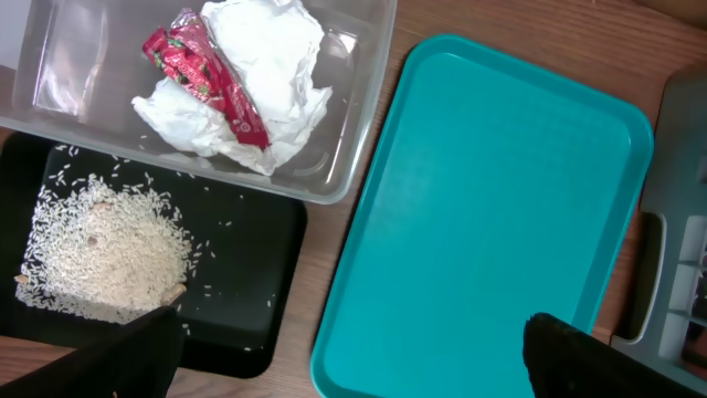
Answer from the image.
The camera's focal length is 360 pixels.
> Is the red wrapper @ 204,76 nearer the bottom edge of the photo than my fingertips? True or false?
false
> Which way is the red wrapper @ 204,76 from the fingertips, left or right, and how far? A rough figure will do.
139 mm to the left
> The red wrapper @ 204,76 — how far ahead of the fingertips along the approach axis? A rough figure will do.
276 mm
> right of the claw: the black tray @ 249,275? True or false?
false
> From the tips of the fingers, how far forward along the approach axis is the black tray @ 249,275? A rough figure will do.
230 mm
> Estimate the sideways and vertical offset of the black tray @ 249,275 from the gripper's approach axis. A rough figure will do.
110 mm to the left, 163 mm down
